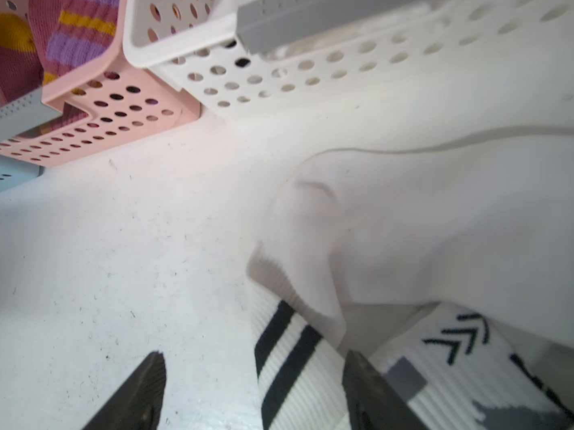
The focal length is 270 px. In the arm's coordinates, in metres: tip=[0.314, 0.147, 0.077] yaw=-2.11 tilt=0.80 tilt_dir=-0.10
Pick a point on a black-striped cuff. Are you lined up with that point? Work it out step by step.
Black-striped cuff: at (295, 390)
Going straight down, the gripper lands at: (289, 342)
Error right in the picture: about 0.002 m
Error up in the picture: about -0.020 m
Picture right, in the arm's axes = (cos(yaw), sin(yaw)) = (cos(-2.11), sin(-2.11)) = (-0.513, -0.858)
Picture up, in the arm's axes = (-sin(yaw), cos(yaw)) = (0.858, -0.513)
Move = error right * picture right + error up * picture up = 0.002 * (-0.513, -0.858) + (-0.020) * (0.858, -0.513) = (-0.018, 0.009) m
New position = tip + move = (0.314, 0.147) + (-0.018, 0.009) = (0.296, 0.156) m
Length of the move = sqrt((-0.018)^2 + 0.009^2) = 0.02012 m
Lined up (within 0.02 m)? 0.02012 >= 0.02, so no
